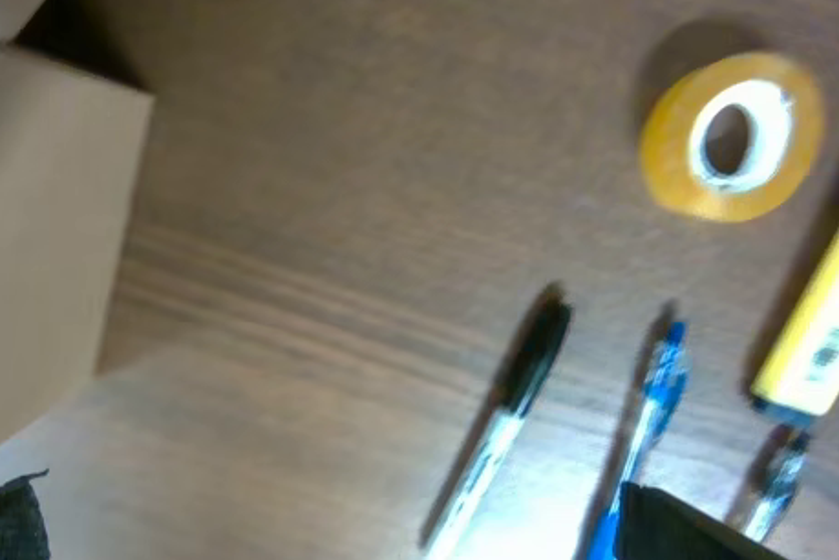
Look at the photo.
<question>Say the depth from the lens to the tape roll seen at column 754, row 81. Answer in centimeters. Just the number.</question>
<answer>20.2</answer>
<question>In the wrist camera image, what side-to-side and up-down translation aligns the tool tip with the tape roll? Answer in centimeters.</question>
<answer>right 14.3, up 5.5</answer>
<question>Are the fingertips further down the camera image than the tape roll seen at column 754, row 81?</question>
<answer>yes</answer>
